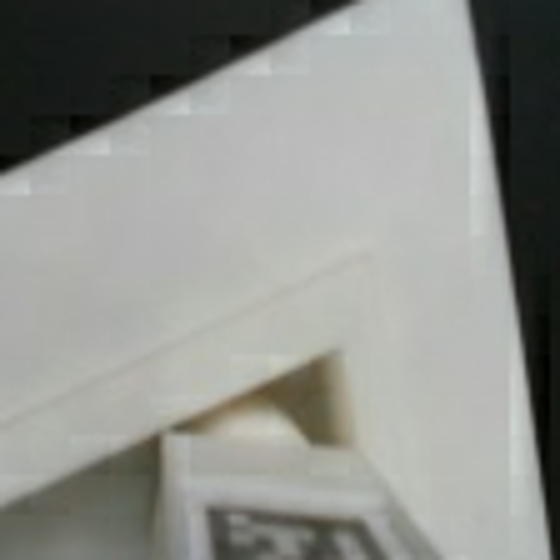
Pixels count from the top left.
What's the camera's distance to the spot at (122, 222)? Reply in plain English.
The spot at (122, 222) appears at a camera distance of 11.5 cm.
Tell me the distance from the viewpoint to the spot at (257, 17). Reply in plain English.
From the viewpoint of this photo, the spot at (257, 17) is 14.6 cm away.
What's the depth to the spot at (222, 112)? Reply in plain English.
The z-distance from the camera to the spot at (222, 112) is 11.6 cm.
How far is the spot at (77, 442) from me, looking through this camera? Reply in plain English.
The camera sees the spot at (77, 442) at a depth of 11.4 cm.
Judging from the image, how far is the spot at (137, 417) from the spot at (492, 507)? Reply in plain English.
The 3D distance between the spot at (137, 417) and the spot at (492, 507) comes to 5.4 cm.
